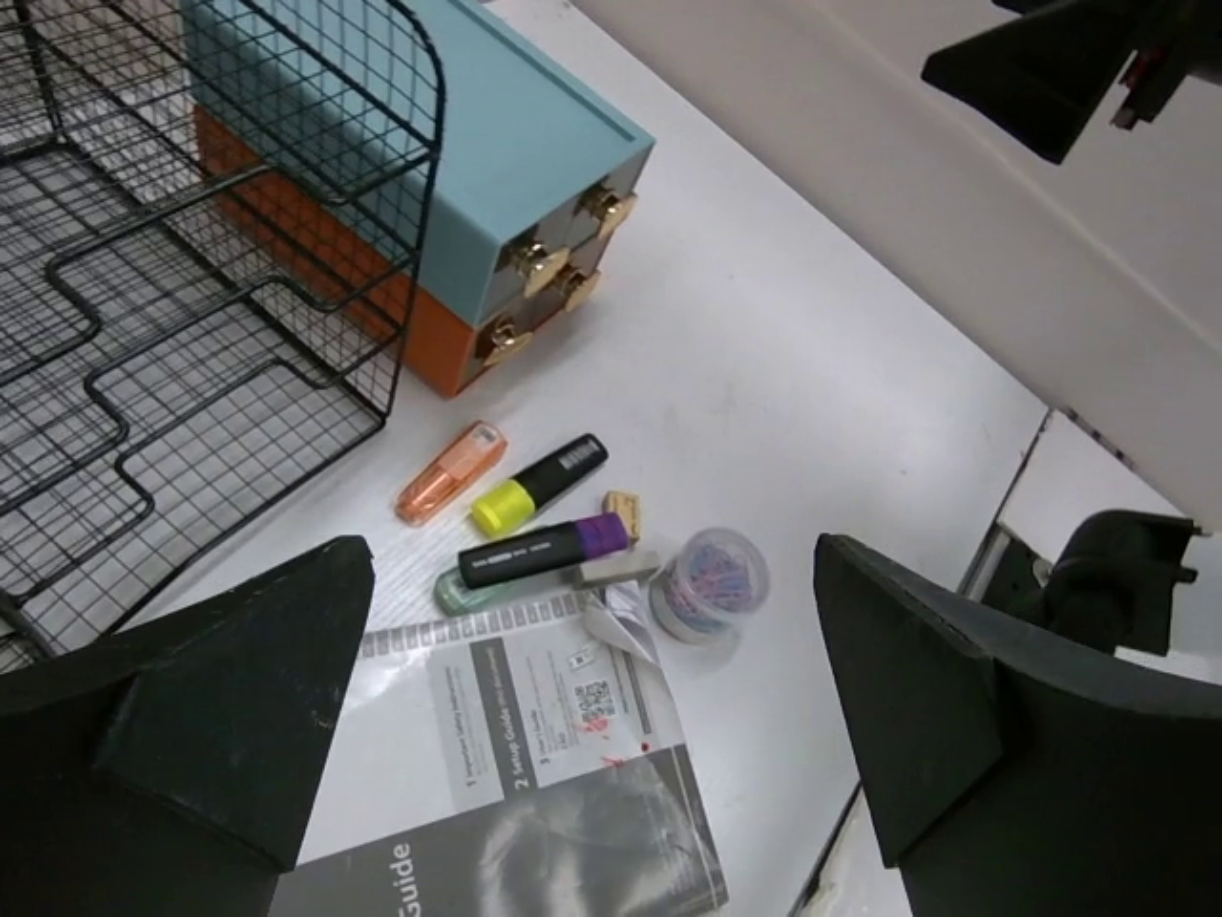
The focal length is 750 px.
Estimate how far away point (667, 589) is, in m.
0.468
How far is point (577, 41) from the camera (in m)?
0.782
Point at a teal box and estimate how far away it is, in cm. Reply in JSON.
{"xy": [541, 161], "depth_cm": 43.5}
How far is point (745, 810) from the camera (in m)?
0.438
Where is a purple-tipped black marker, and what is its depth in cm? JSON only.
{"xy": [575, 543], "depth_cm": 45.6}
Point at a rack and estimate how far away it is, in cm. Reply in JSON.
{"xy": [188, 371], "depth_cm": 45.1}
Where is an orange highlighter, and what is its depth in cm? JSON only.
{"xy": [478, 449], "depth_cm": 48.0}
